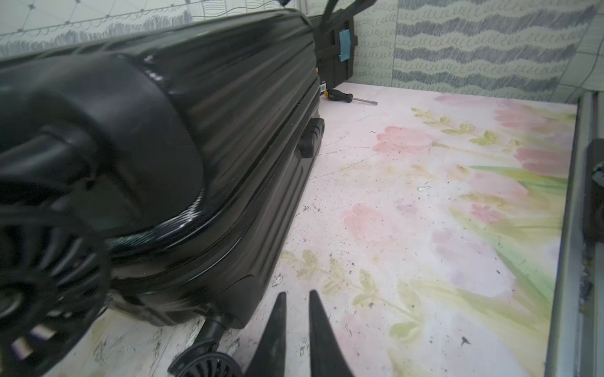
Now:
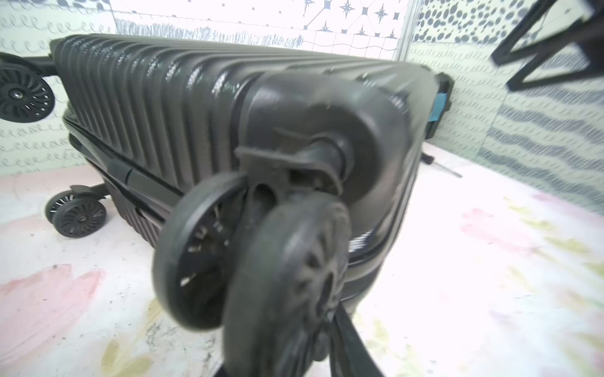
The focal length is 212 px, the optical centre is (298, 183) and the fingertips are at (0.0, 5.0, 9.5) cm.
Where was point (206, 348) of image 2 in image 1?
[155, 339]
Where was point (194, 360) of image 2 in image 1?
[145, 353]
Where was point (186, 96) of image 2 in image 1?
out of view
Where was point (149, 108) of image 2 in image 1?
out of view
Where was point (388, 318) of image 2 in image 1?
[316, 245]
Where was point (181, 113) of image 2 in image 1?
out of view
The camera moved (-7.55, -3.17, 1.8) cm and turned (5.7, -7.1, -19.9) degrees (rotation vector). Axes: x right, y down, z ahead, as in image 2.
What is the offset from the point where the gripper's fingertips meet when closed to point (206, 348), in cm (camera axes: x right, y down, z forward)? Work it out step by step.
Match in image 1: (155, 339)
Lens distortion: small
With the camera's turn undone = (155, 339) rotated by (-5.7, 7.1, 19.9) degrees = (137, 303)
Shift in x = 137 - 206 = -69 px
Pixels from centre = 137 - 298 = -161 px
Depth = (focal length * move right - pixels from centre * move ahead) / shift = (212 * (-7.55) - (-161) * 1.8) / (-69) = (-1600.6 - (-289.8)) / (-69) = -1310.8 / (-69) = 19.0 cm
Right of the camera: about -8.2 cm
Down from the camera: about 13.9 cm
Offset = (right, down, depth) - fingertips = (-8.2, 13.9, 19.0) - (0.0, 5.0, 9.5) = (-8.2, 8.9, 9.5) cm
If I closed now, would that point be between the fingertips? no
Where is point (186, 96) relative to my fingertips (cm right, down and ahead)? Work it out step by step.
Match in image 1: out of view, so can't triangulate
Depth by eye: about 12.2 cm
Right of the camera: about -6.4 cm
Down from the camera: about -4.7 cm
Offset = (right, down, depth) - fingertips = (-6.4, -4.7, 12.2) - (0.0, 5.0, 9.5) = (-6.4, -9.7, 2.7) cm
If I closed now, would that point be between the fingertips? no
